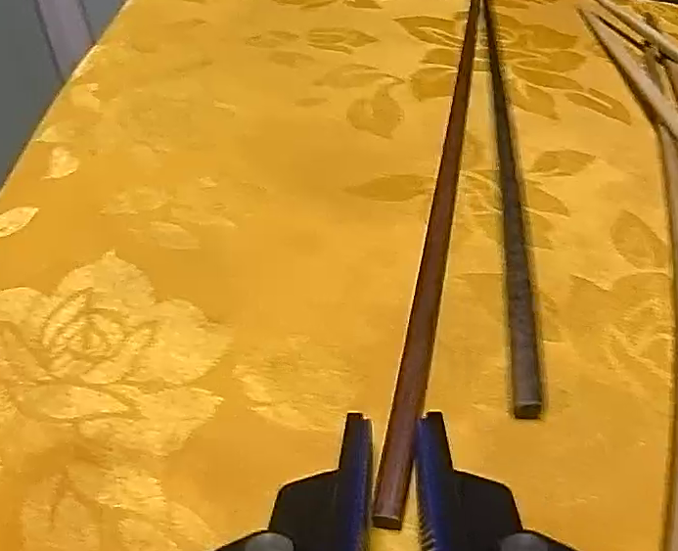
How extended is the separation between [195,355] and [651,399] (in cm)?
11.3

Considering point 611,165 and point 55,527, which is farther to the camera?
point 611,165

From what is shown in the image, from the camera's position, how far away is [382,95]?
220 mm

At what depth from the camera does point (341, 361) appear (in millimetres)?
144

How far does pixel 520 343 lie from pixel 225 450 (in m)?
0.074

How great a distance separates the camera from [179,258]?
170mm

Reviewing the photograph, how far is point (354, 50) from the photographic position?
24.5 cm

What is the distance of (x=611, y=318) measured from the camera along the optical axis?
0.147 m

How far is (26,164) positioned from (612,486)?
0.725 feet

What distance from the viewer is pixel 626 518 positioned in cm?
11.2

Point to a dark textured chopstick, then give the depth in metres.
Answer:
(512, 226), 0.167 metres

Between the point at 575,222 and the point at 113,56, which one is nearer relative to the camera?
the point at 575,222

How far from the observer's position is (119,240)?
176 mm

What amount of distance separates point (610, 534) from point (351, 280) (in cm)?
9.1

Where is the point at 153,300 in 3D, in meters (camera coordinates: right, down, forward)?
(-0.051, 0.007, 0.160)

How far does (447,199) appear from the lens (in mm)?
180

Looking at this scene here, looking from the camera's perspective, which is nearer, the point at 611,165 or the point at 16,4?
the point at 611,165

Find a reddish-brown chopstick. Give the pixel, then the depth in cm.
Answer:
(436, 246), 16.6 cm

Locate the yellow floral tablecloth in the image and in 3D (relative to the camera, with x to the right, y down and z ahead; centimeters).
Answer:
(153, 187), at (-6.2, -2.9, 19.2)

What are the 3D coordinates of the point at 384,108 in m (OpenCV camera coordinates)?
(0.016, -0.061, 0.214)
